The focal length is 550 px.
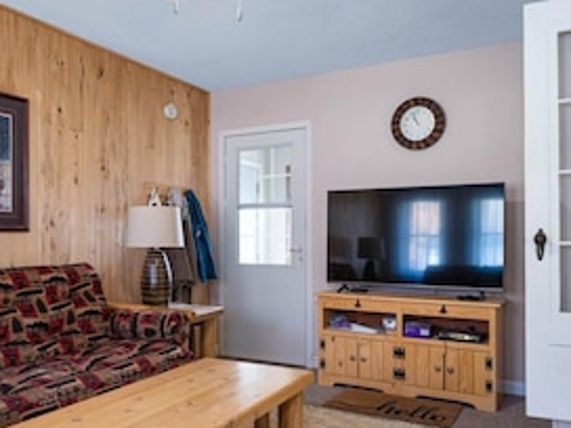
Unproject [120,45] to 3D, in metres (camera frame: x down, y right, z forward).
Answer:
(-1.14, -1.14, 3.73)

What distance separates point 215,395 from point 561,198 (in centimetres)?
188

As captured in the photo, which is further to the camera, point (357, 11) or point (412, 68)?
point (412, 68)

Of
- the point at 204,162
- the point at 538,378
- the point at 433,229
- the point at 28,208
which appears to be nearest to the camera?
the point at 538,378

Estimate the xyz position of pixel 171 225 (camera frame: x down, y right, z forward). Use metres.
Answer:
(0.09, -0.81, 3.76)

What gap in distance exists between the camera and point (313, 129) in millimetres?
4560

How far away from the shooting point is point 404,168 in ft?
13.9

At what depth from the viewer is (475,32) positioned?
372 cm

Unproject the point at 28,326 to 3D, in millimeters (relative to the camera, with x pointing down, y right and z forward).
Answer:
(605, -1379, 2779)

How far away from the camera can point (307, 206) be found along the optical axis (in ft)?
15.0

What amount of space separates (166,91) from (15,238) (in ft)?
6.14

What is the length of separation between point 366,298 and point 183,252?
4.91ft

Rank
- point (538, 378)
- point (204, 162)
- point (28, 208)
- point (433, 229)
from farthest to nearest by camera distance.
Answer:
1. point (204, 162)
2. point (433, 229)
3. point (28, 208)
4. point (538, 378)

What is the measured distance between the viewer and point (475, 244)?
3.68 m

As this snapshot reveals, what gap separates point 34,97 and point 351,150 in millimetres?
2349

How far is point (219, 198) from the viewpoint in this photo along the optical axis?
492 cm

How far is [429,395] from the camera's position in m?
3.55

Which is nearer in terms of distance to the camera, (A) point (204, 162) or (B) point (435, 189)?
(B) point (435, 189)

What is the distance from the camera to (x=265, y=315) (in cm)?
470

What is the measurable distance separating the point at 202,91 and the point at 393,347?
2781 mm

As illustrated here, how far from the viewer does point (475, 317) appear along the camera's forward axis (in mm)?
3493

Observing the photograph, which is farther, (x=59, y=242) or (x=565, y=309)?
(x=59, y=242)

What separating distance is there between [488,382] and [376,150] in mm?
1872
